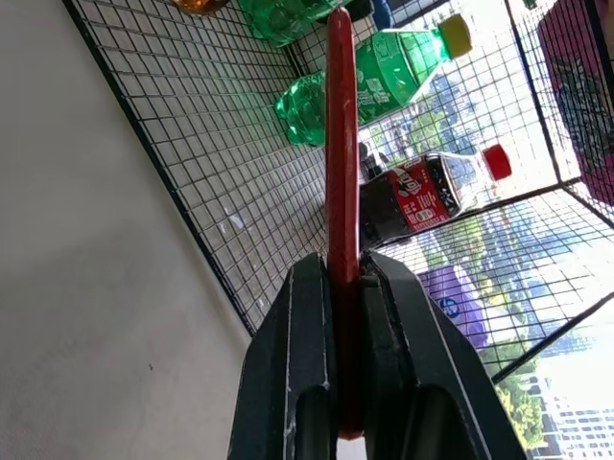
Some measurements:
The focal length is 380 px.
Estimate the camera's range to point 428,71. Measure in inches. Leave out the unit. 11.2
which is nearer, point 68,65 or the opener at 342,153 opener at 342,153
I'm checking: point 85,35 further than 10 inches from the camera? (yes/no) no
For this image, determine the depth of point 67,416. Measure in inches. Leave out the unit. 4.4
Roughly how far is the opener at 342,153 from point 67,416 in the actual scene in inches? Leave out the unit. 4.4
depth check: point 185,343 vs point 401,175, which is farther point 401,175
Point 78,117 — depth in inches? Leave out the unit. 5.8
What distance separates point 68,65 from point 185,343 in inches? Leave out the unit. 4.9
